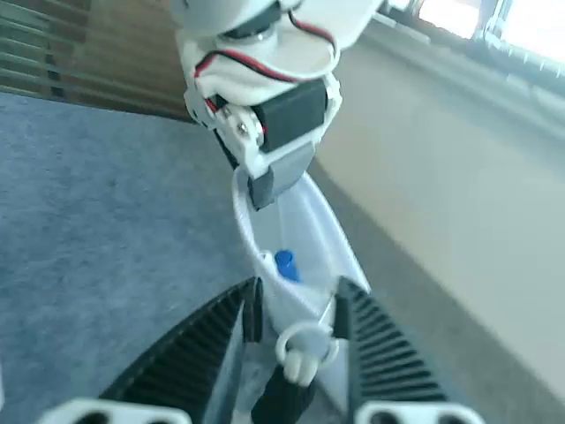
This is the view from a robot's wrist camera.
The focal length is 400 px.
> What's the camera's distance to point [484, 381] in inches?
I'd say 16.7 inches.
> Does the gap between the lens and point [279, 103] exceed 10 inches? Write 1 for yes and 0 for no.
0
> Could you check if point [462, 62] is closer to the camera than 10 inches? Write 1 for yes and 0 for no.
0
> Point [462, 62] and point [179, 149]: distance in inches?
Somewhere around 15.9 inches.
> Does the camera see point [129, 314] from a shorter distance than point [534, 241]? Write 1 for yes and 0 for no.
1
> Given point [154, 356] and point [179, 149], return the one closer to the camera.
Should be point [154, 356].
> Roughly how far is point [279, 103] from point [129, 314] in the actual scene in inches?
Looks like 9.2 inches.
